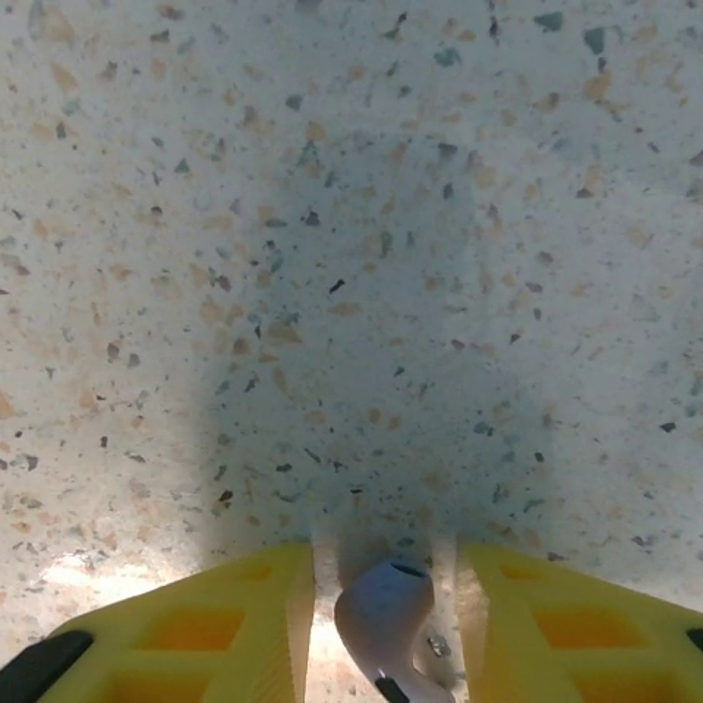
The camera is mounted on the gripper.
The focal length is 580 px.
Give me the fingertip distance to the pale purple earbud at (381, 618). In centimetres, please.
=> 0.7 centimetres
